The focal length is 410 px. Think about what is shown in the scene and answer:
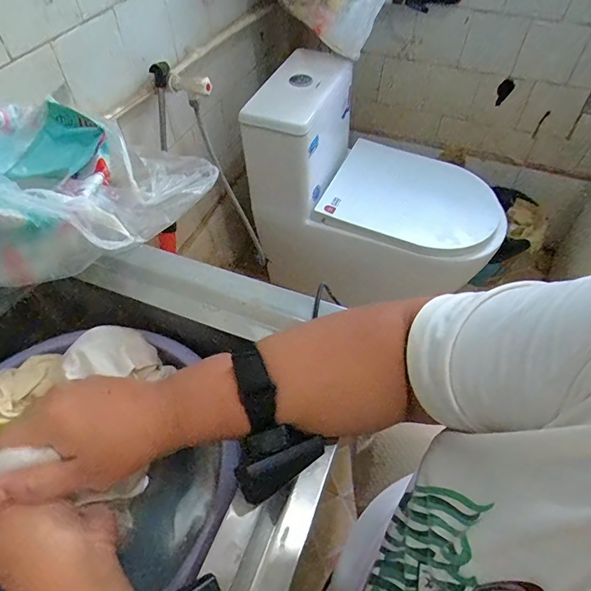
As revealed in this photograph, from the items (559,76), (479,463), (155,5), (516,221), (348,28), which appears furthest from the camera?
(516,221)

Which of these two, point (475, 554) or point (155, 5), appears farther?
point (155, 5)

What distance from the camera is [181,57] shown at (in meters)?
0.860

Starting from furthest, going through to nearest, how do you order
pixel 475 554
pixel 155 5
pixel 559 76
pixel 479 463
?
pixel 559 76, pixel 155 5, pixel 479 463, pixel 475 554

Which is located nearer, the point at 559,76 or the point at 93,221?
the point at 93,221

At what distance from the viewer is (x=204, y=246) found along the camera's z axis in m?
1.171

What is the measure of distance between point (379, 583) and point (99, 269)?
1.416ft

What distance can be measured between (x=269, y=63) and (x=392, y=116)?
19.45 inches

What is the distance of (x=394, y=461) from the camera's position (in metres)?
0.615

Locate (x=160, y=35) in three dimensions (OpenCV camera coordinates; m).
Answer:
(-0.262, -0.503, 0.793)

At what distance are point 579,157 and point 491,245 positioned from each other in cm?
63.5

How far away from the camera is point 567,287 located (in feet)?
0.899

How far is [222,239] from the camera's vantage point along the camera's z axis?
1.299m

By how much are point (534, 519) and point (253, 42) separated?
1.221 meters

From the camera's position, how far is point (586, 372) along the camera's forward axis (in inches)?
8.96

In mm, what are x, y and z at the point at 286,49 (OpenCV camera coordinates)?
(-23, -643, 1073)

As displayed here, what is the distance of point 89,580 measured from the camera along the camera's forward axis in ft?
0.827

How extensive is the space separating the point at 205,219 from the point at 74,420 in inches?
37.71

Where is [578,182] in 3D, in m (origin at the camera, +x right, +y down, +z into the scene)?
(1.050, -0.419, 1.520)

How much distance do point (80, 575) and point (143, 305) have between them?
0.901ft

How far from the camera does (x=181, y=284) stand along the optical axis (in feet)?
1.543

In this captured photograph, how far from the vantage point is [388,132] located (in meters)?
1.517

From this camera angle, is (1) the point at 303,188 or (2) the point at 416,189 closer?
(1) the point at 303,188
